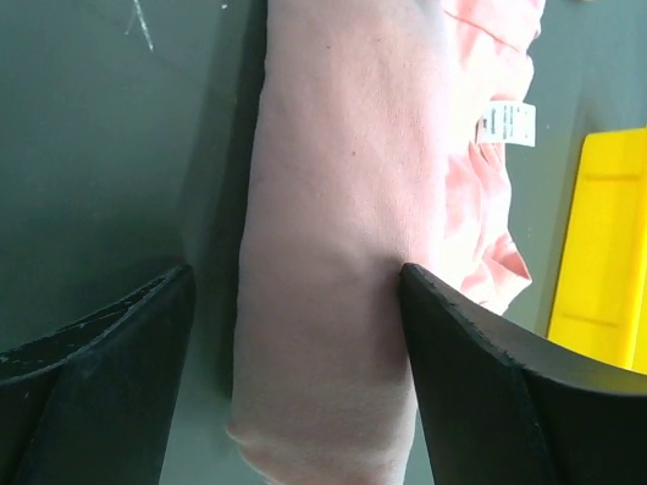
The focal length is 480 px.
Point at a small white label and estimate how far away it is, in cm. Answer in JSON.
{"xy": [507, 121], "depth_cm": 27.5}
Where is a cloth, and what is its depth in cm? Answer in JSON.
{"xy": [393, 47], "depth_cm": 15.0}
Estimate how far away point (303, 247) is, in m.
0.146
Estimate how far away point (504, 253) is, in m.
0.295
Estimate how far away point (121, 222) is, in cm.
13.7
